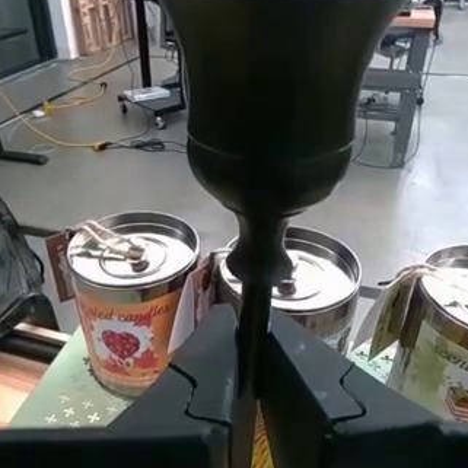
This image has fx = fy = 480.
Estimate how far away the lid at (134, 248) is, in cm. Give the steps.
Physical size ≈ 7.4 cm
Edges: (69, 257), (198, 241)
Apparent size = sqrt((198 - 69)^2 + (257 - 241)^2) = 130 px
Depth = focal length * physical size / apparent size = 480 * 7.4 / 130 = 27.3 cm
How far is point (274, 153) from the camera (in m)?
0.072
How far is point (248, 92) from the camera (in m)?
0.068
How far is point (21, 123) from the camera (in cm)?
382.6
